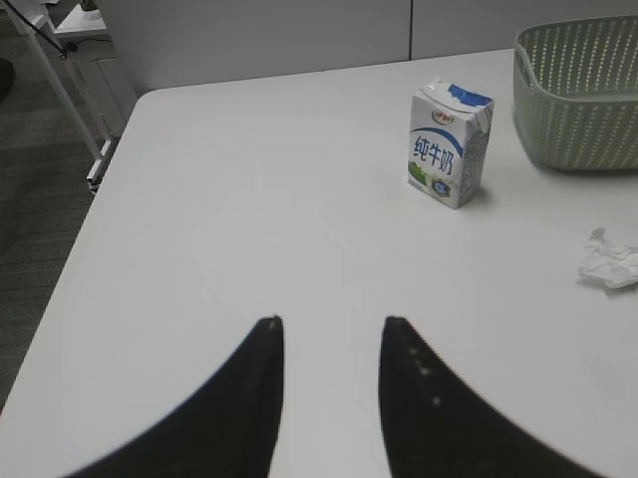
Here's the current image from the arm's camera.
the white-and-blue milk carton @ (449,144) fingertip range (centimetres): 33.9
